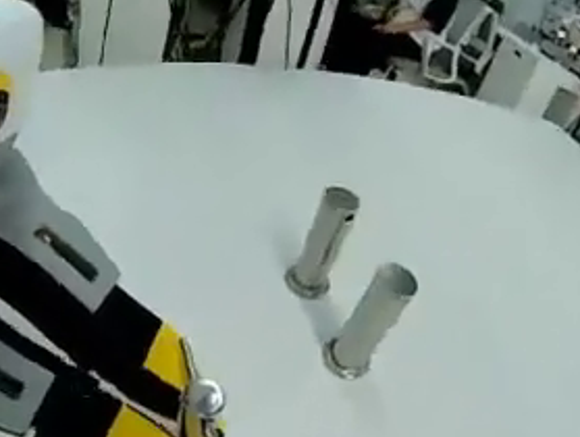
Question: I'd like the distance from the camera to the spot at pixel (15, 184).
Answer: 12.4 cm.

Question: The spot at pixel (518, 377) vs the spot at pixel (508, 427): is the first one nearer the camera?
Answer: no

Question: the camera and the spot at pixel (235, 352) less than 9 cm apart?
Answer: no

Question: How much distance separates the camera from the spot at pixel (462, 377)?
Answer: Estimated at 23.4 cm.

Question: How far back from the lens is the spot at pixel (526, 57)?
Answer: Close to 277.9 cm.

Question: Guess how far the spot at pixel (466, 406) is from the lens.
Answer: 21.8 cm, roughly.

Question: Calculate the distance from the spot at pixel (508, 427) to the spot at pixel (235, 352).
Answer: I'd say 16.6 cm.

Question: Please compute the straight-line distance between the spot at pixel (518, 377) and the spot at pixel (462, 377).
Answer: It's about 5.1 cm.

